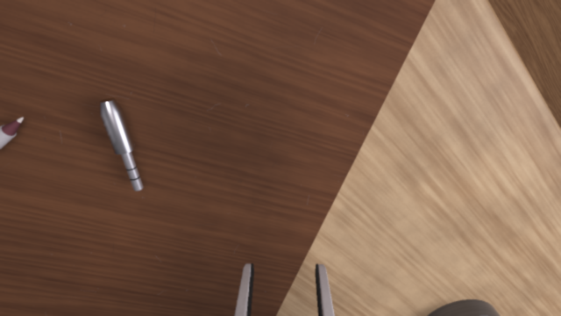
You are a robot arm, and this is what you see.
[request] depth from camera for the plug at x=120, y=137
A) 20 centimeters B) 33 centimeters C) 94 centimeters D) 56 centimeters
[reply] A)
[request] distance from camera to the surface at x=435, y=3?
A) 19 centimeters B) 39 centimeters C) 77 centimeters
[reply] A)
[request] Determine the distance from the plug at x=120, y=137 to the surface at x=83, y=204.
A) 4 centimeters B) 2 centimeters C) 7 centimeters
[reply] C)
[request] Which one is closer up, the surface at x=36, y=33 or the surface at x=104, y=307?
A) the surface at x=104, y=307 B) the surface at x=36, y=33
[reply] B)
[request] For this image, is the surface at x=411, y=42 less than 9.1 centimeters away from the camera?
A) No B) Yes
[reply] A)
